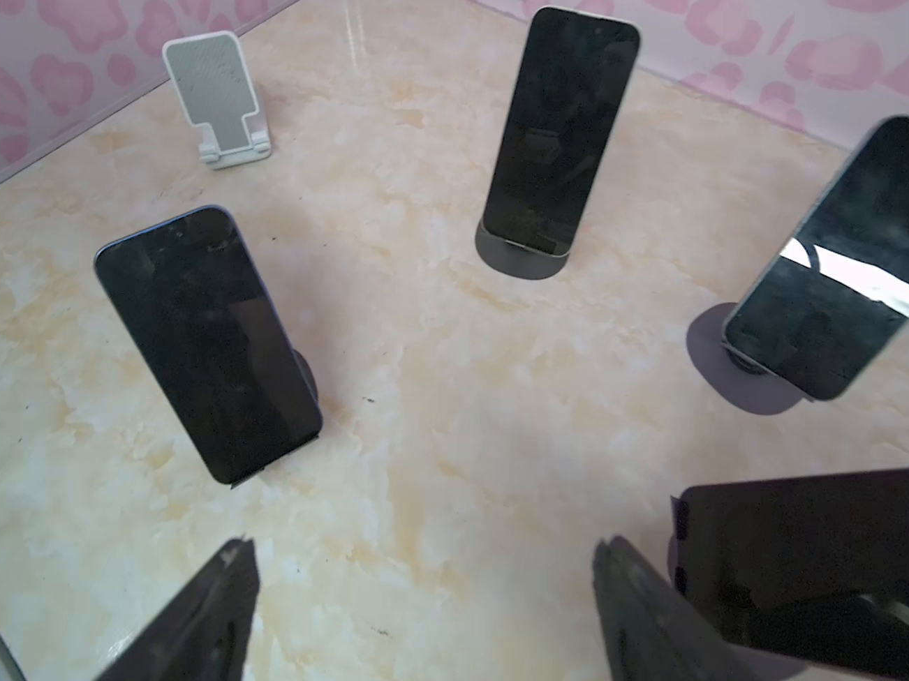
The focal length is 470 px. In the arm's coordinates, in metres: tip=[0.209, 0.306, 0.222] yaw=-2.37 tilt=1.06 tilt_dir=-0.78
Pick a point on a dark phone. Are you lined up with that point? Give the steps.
Dark phone: pixel (181, 280)
Going straight down, the gripper lands at: (431, 610)
Gap right in the image ≈ -0.129 m
Gap up in the image ≈ 0.138 m
Image right, in the arm's axes = (cos(yaw), sin(yaw)) = (cos(-2.37), sin(-2.37)) = (-0.717, -0.697)
Image up, in the arm's axes = (-sin(yaw), cos(yaw)) = (0.697, -0.717)
Move = gap right · image right + gap up · image up = -0.129 · (-0.717, -0.697) + 0.138 · (0.697, -0.717) = (0.189, -0.009) m
New position = tip + move = (0.209, 0.306) + (0.189, -0.009) = (0.398, 0.297) m
Length of the move = √(0.189² + (-0.009)²) = 0.189 m
Lined up (within 0.02 m)? 0.189 ≥ 0.02, so no
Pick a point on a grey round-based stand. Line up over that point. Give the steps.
Grey round-based stand: pixel (748, 387)
Going straight down, the gripper lands at: (431, 610)
Gap right in the image ≈ 0.232 m
Gap up in the image ≈ 0.126 m
Image right, in the arm's axes = (cos(yaw), sin(yaw)) = (cos(-2.37), sin(-2.37)) = (-0.717, -0.697)
Image up, in the arm's axes = (-sin(yaw), cos(yaw)) = (0.697, -0.717)
Move = gap right · image right + gap up · image up = 0.232 · (-0.717, -0.697) + 0.126 · (0.697, -0.717) = (-0.079, -0.252) m
New position = tip + move = (0.209, 0.306) + (-0.079, -0.252) = (0.130, 0.054) m
Length of the move = √((-0.079)² + (-0.252)²) = 0.264 m
Lined up before moving (within 0.02 m)? 0.264 ≥ 0.02, so no
